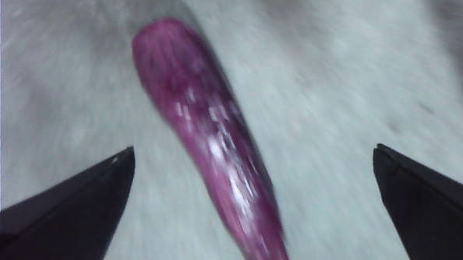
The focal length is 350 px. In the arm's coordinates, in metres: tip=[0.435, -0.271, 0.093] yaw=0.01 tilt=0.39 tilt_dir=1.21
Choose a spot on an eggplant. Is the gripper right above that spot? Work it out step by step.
Eggplant: at (206, 140)
Spot straight below the gripper: (241, 138)
Error right in the image ≈ -0.018 m
Error up in the image ≈ 0.000 m
Image right, in the arm's axes = (cos(yaw), sin(yaw)) = (cos(0.01), sin(0.01)) = (1.000, 0.010)
Image up, in the arm's axes = (-sin(yaw), cos(yaw)) = (-0.010, 1.000)
Move = error right × image right + error up × image up = -0.018 × (1.000, 0.010) + 0.000 × (-0.010, 1.000) = (-0.018, 0.000) m
New position = tip + move = (0.435, -0.271) + (-0.018, 0.000) = (0.417, -0.271) m
Distance to move = √((-0.018)² + 0.000²) = 0.018 m
Lined up (within 0.02 m)? 0.018 < 0.02, so yes
